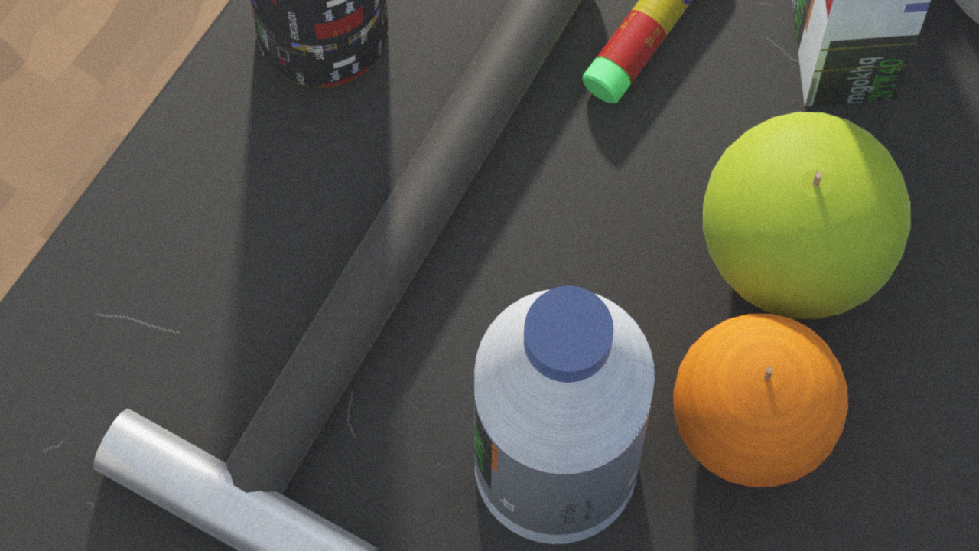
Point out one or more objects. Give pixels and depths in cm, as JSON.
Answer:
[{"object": "bottle", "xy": [561, 414], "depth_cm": 110.2}]

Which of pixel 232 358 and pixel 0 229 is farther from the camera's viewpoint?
pixel 0 229

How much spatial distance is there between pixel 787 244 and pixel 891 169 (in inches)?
2.07

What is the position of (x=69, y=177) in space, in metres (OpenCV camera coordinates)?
(-0.278, -0.065, 2.133)

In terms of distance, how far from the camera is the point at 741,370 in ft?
3.921

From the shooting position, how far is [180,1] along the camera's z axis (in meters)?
2.173

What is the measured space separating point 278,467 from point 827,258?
0.221 metres

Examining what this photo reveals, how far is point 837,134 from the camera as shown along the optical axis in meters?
1.216

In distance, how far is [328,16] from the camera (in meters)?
1.221

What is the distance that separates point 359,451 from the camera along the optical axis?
124.6 centimetres

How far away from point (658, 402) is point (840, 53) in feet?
0.497

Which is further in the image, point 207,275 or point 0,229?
point 0,229

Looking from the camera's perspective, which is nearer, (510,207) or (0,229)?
(510,207)

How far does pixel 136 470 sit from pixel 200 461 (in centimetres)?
2.4

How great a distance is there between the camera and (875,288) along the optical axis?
122.6cm

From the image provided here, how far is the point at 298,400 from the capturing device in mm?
1226

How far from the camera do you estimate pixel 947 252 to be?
50.11 inches

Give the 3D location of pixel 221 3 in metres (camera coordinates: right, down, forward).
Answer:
(-0.180, -0.183, 2.172)
